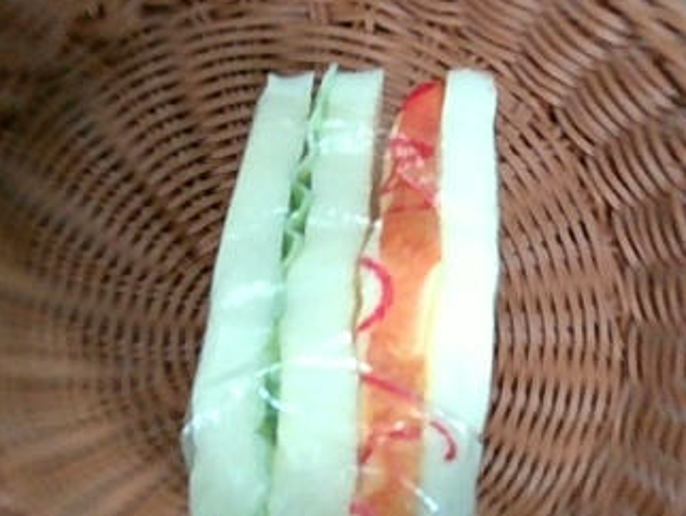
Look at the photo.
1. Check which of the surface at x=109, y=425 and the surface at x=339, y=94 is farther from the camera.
surface at x=109, y=425
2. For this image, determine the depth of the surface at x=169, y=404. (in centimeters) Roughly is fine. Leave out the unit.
27
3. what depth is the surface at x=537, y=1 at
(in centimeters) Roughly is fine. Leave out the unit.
23
